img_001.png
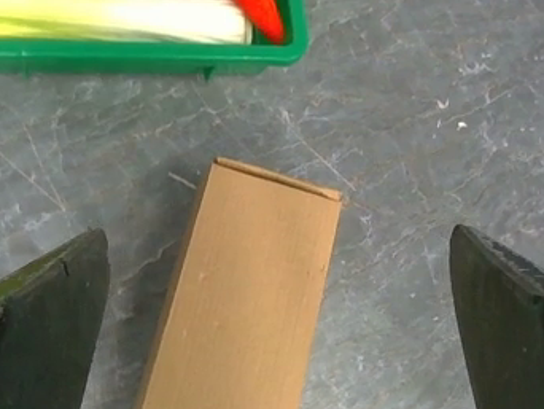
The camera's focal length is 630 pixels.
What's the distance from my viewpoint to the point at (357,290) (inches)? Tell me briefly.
18.5 in, roughly.
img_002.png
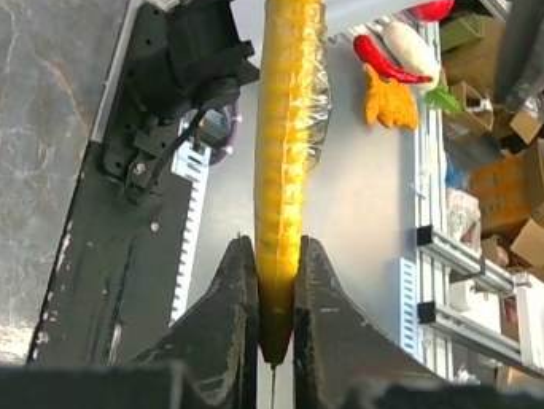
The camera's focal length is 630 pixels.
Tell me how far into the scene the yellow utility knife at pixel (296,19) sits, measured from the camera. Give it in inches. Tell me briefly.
Approximately 4.2 in.
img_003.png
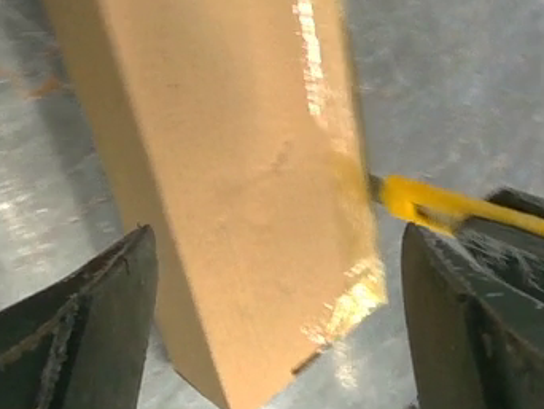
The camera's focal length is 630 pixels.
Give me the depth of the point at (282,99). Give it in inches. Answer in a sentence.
The camera is 8.8 in from the point at (282,99).
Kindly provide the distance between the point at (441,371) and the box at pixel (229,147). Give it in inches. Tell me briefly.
~4.7 in
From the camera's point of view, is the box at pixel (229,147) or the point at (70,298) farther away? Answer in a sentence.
The box at pixel (229,147) is the farther one.
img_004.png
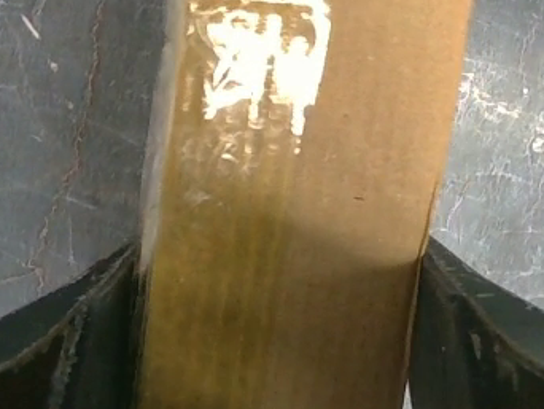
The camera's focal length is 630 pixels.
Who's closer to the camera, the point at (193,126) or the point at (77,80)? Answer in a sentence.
It looks like the point at (193,126) is nearer.
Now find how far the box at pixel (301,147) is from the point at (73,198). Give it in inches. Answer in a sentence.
I get 4.4 in.
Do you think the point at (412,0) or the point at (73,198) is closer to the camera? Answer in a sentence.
The point at (412,0) sits closer.
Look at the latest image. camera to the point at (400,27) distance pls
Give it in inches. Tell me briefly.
4.3 in.
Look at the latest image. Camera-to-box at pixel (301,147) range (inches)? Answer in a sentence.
I'd estimate 4.3 in.
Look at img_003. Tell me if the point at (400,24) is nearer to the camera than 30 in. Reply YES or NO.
YES.
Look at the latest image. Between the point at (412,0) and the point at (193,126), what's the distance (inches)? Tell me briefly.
About 1.8 in, straight-line.
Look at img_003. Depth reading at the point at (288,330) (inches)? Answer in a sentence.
The camera is 10.2 in from the point at (288,330).
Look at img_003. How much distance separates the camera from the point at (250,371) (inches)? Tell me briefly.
Approximately 9.9 in.
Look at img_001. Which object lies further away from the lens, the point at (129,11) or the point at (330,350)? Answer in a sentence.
The point at (330,350) is more distant.
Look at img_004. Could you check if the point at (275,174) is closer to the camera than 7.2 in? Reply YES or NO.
YES.
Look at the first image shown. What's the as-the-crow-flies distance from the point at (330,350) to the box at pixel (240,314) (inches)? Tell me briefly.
Roughly 3.9 in in a straight line.
